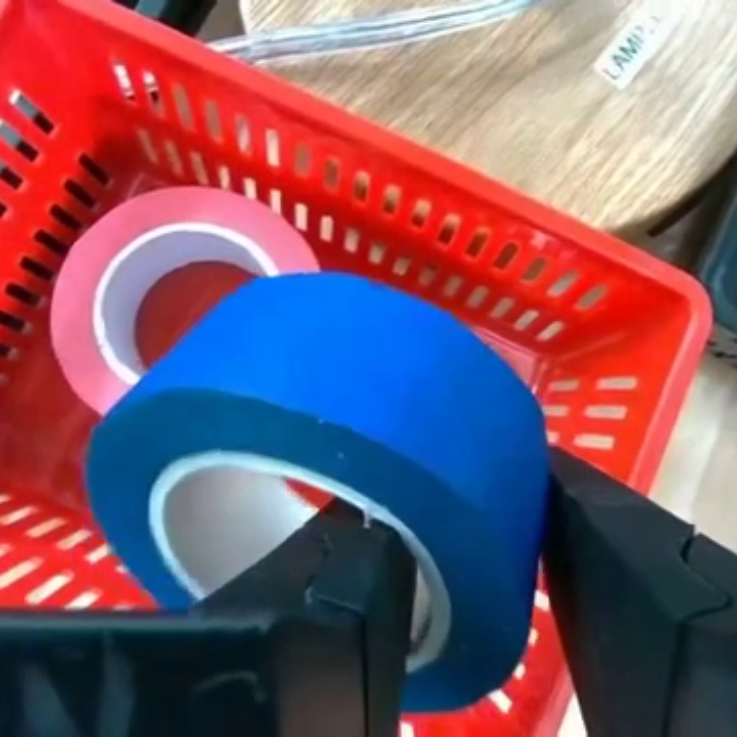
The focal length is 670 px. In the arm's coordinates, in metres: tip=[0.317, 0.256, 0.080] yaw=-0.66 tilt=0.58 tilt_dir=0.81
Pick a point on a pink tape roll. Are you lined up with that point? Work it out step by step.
Pink tape roll: pixel (193, 228)
Going straight down, the gripper lands at: (483, 490)
Error right in the picture ≈ -0.061 m
Error up in the picture ≈ 0.063 m
Picture right, in the arm's axes = (cos(yaw), sin(yaw)) = (cos(-0.66), sin(-0.66)) = (0.790, -0.613)
Picture up, in the arm's axes = (-sin(yaw), cos(yaw)) = (0.613, 0.790)
Move = error right · picture right + error up · picture up = -0.061 · (0.790, -0.613) + 0.063 · (0.613, 0.790) = (-0.010, 0.087) m
Goal = tip + move = (0.317, 0.256) + (-0.010, 0.087) = (0.307, 0.343) m
Length of the move = √((-0.010)² + 0.087²) = 0.088 m
Lined up (within 0.02 m)? 0.088 ≥ 0.02, so no
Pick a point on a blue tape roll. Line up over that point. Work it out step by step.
Blue tape roll: pixel (328, 385)
Going straight down, the gripper lands at: (483, 490)
Error right in the picture ≈ -0.023 m
Error up in the picture ≈ 0.010 m
Picture right, in the arm's axes = (cos(yaw), sin(yaw)) = (cos(-0.66), sin(-0.66)) = (0.790, -0.613)
Picture up, in the arm's axes = (-sin(yaw), cos(yaw)) = (0.613, 0.790)
Move = error right · picture right + error up · picture up = -0.023 · (0.790, -0.613) + 0.010 · (0.613, 0.790) = (-0.012, 0.022) m
Goal = tip + move = (0.317, 0.256) + (-0.012, 0.022) = (0.305, 0.278) m
Length of the move = √((-0.012)² + 0.022²) = 0.025 m
Already lined up (within 0.02 m)? 0.025 ≥ 0.02, so no
